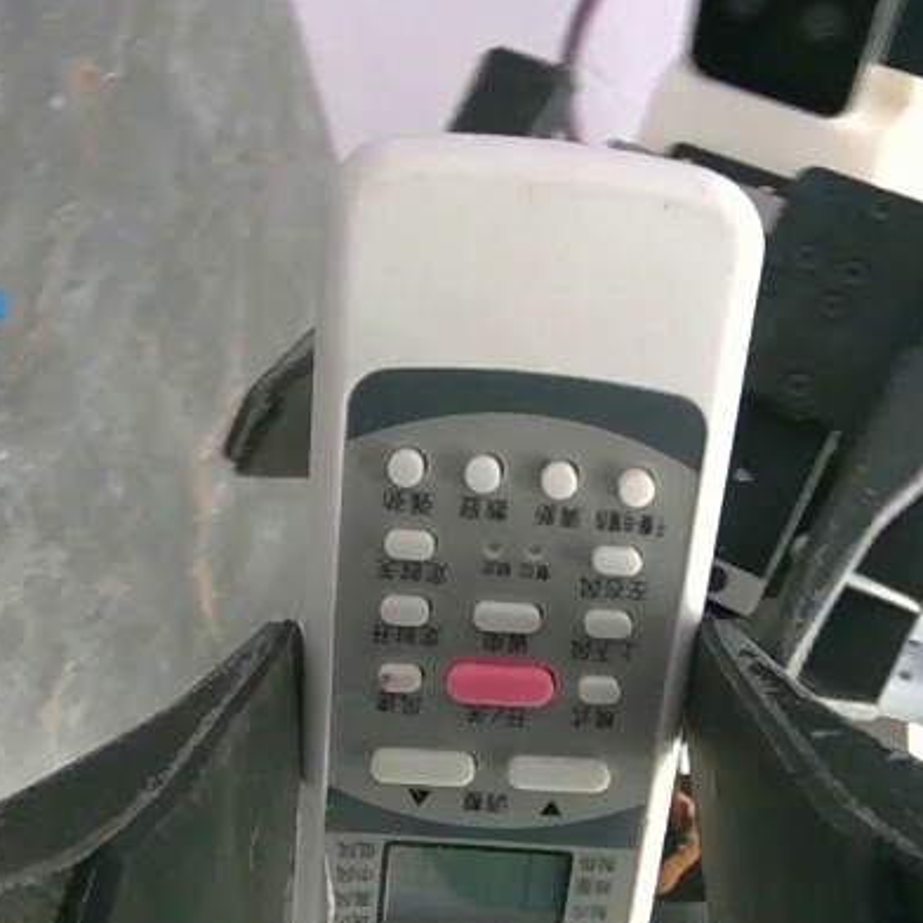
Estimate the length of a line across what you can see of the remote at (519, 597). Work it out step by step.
Real span ≈ 5.0 cm
Edge pixels: (316, 570), (698, 622)
Apparent span = √((698 - 316)² + (622 - 570)²) = 386 px
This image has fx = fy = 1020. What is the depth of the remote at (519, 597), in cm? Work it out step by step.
Distance from the camera = focal length · real span / apparent span = 1020 · 5.0 / 386 = 13.2 cm
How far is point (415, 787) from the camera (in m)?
0.137
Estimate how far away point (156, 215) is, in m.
0.414
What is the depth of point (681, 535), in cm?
13.0
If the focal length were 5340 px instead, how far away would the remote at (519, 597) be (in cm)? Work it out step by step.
Distance from the camera = focal length · real span / apparent span = 5340 · 5.0 / 386 = 69.2 cm
